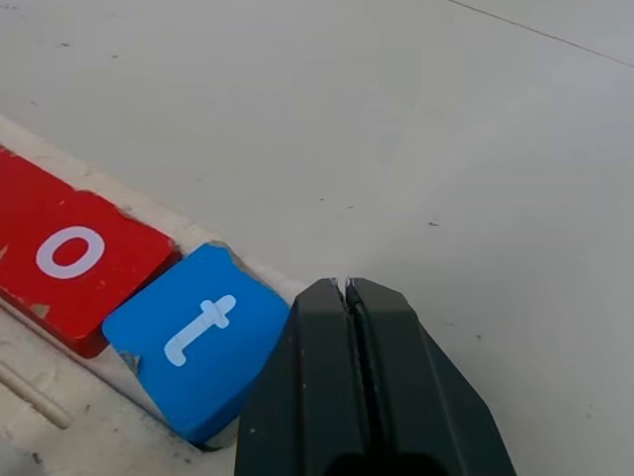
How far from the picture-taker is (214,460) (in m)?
0.087

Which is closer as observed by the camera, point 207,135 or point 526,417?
point 526,417

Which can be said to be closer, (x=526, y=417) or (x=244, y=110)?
(x=526, y=417)

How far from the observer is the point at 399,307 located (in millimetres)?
84

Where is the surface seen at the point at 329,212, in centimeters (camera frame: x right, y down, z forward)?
(0.3, -0.6, 13.8)

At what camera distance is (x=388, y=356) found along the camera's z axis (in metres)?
0.070

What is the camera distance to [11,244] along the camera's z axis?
104mm

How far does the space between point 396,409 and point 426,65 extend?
0.148 m

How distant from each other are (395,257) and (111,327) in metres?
0.068

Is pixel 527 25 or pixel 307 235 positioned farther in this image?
pixel 527 25

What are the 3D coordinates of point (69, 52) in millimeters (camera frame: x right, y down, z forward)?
(-83, -63, 175)

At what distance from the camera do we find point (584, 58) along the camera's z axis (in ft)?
0.639

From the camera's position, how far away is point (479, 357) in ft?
0.383

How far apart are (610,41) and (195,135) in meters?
0.158

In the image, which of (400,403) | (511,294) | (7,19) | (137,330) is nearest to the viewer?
(400,403)

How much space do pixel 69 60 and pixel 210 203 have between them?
82 mm

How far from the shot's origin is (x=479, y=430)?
0.215ft

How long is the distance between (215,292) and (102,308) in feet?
0.070

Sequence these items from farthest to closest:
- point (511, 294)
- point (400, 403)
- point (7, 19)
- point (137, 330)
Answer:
point (7, 19), point (511, 294), point (137, 330), point (400, 403)

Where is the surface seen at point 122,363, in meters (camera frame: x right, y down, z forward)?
(-0.037, 0.024, 0.098)

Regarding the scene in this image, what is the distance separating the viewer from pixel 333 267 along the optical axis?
12.7 cm

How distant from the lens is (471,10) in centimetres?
21.1
